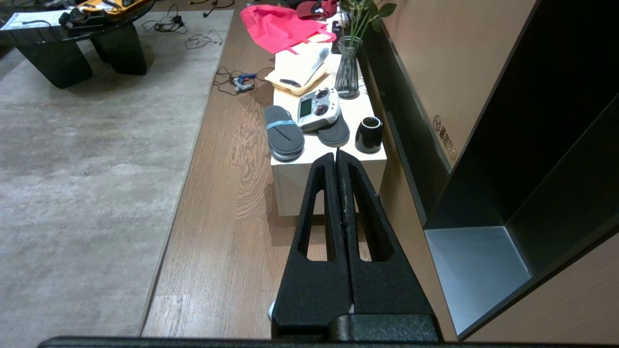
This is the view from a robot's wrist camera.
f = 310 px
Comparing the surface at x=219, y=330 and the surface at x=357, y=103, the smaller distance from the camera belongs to the surface at x=219, y=330.
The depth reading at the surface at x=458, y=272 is 77 cm.
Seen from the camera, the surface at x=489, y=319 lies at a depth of 57 cm.
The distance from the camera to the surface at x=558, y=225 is 72 cm.
